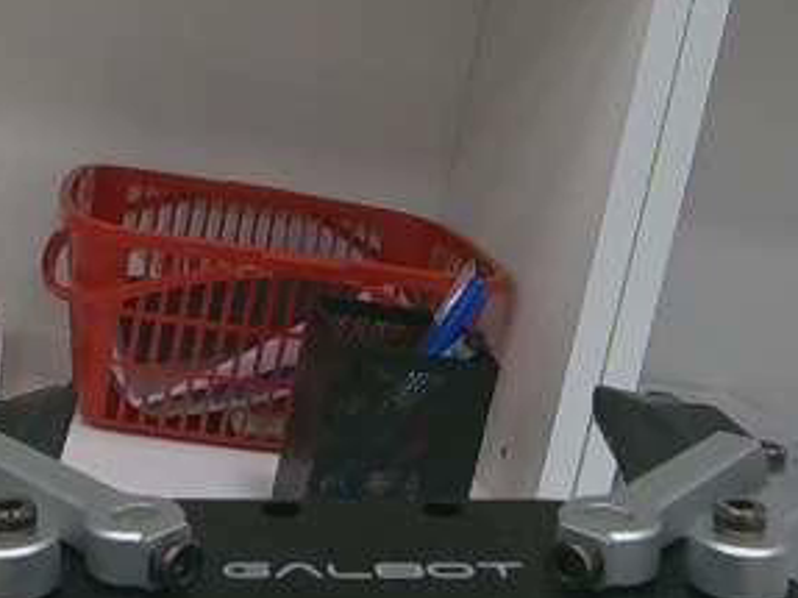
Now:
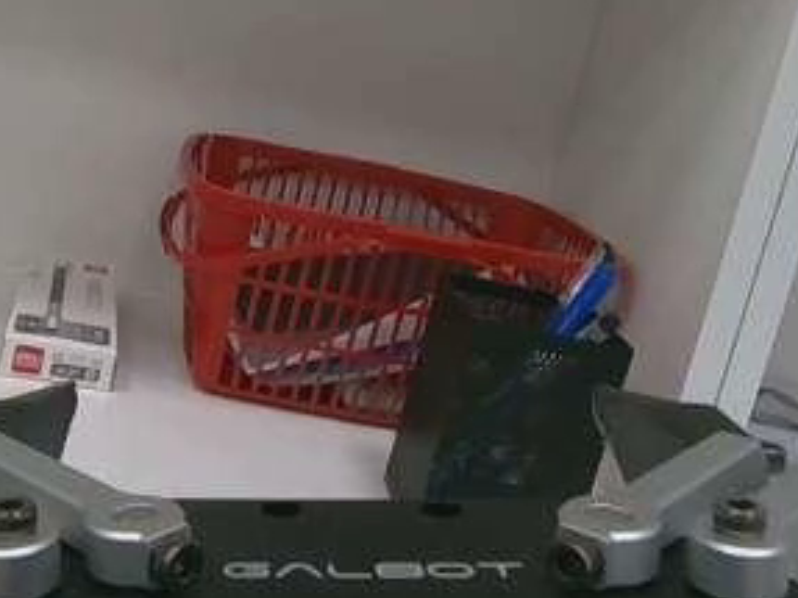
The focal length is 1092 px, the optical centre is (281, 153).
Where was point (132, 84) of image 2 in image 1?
[16, 118]
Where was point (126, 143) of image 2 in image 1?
[13, 177]
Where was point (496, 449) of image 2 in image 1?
[373, 472]
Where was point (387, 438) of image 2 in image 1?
[273, 462]
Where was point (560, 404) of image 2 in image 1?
[430, 422]
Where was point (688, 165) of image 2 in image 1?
[559, 177]
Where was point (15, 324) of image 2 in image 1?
out of view
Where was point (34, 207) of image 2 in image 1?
out of view
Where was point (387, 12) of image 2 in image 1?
[270, 36]
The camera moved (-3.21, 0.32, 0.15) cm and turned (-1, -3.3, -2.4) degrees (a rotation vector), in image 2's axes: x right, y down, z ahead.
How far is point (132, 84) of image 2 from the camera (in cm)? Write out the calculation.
In image 1: (16, 118)
Lens distortion: small
With the camera's turn undone = (16, 118) rotated by (1, 3.3, 2.4) degrees = (84, 90)
Disparity in x = 84 - 132 = -48 px
Pixels from centre = 84 - 281 = -197 px
Depth = (focal length * move right - pixels from centre * move ahead) / disparity = (1092 * (-3.21) - (-197) * 0.15) / (-48) = (-3505.32 - (-29.55)) / (-48) = -3475.77 / (-48) = 72.4 cm
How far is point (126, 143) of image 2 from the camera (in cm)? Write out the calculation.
In image 1: (13, 177)
Lens distortion: small
With the camera's turn undone = (13, 177) rotated by (1, 3.3, 2.4) degrees = (78, 148)
Disparity in x = 78 - 126 = -48 px
Pixels from centre = 78 - 281 = -203 px
Depth = (focal length * move right - pixels from centre * move ahead) / disparity = (1092 * (-3.21) - (-203) * 0.15) / (-48) = (-3505.32 - (-30.45)) / (-48) = -3474.87 / (-48) = 72.4 cm
